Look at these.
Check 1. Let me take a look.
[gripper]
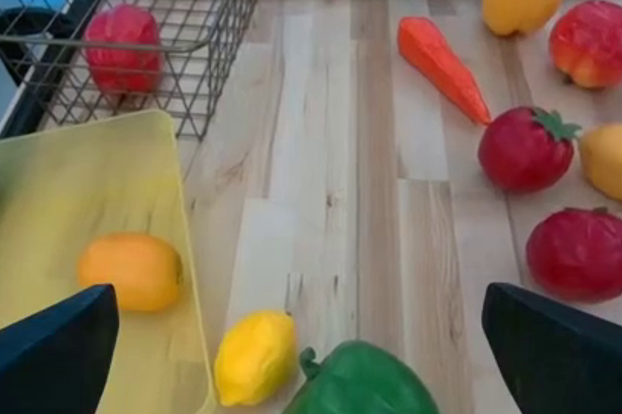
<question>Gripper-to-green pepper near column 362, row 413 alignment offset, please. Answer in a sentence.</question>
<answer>Before approaching the green pepper near column 362, row 413, the arm must first move 4.7 cm to the right and 13.0 cm down.</answer>
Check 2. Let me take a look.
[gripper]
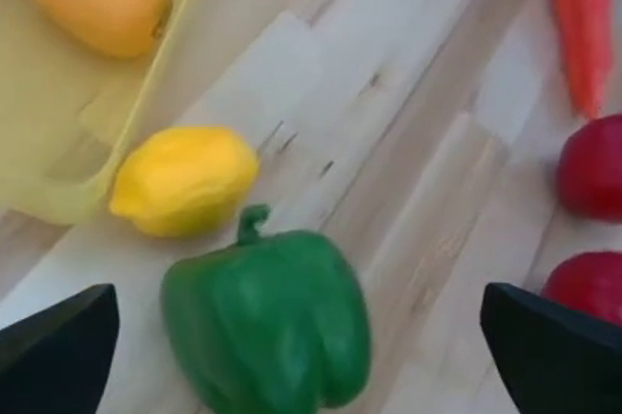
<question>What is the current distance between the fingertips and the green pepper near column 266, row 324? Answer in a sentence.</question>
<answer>Measured from the fingertips, the green pepper near column 266, row 324 is 6.6 cm away.</answer>
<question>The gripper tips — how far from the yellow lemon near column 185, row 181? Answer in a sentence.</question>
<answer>The gap from the gripper tips to the yellow lemon near column 185, row 181 is around 11.6 cm.</answer>
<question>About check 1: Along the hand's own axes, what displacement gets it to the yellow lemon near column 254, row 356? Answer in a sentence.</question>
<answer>The TCP reaches the yellow lemon near column 254, row 356 after a tool-frame translation of 1.1 cm to the left, 13.0 cm down and 16.9 cm forward.</answer>
